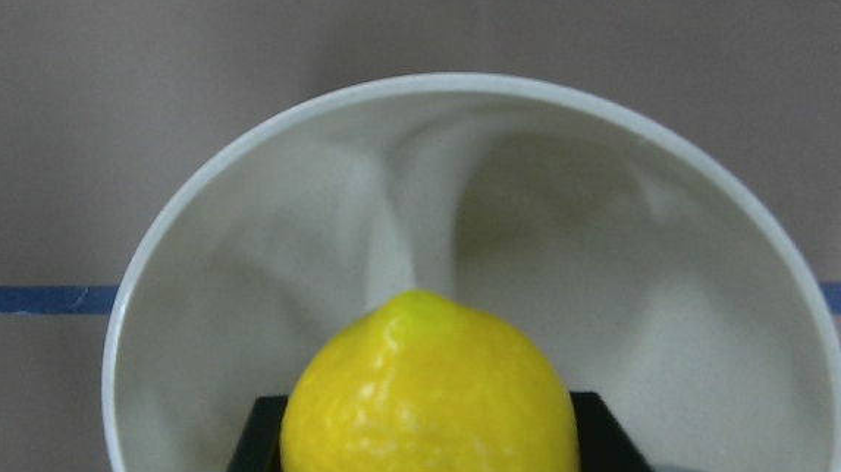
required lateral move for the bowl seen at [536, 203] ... Right
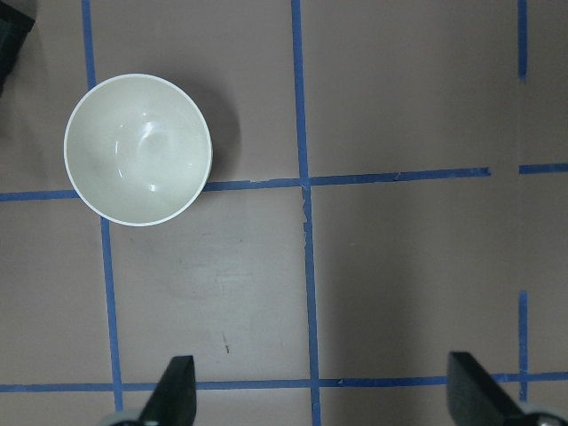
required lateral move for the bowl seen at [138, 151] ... Left
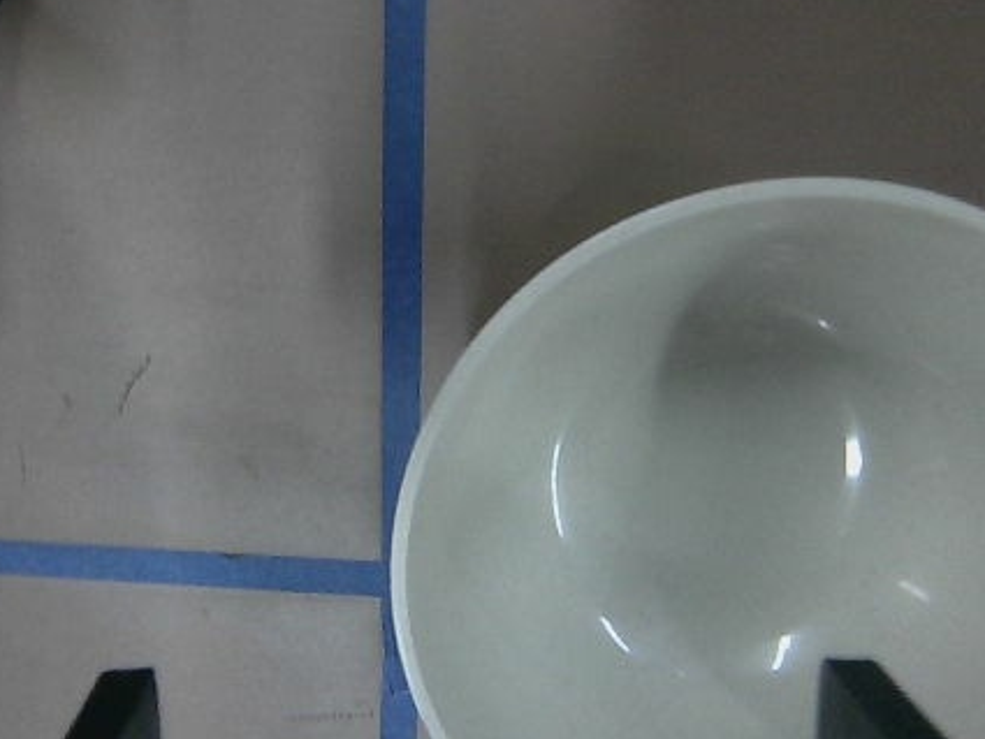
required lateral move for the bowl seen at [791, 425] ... Right
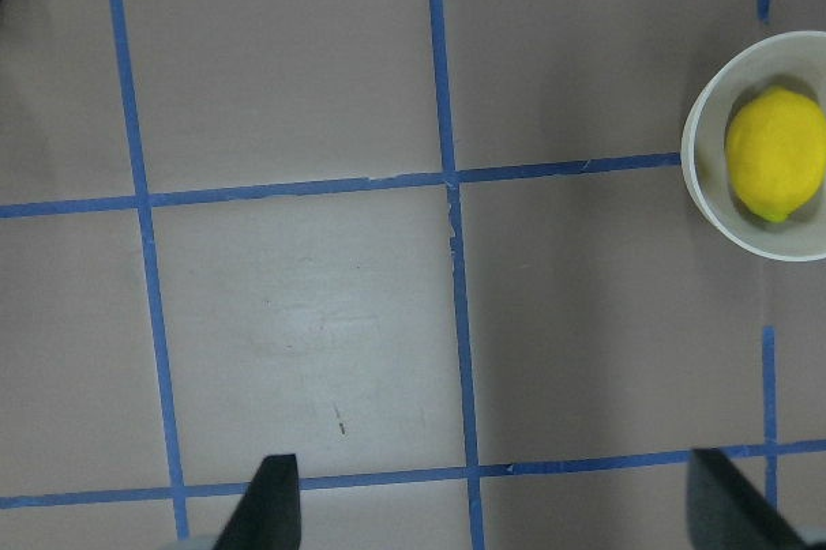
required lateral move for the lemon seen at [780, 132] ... Right
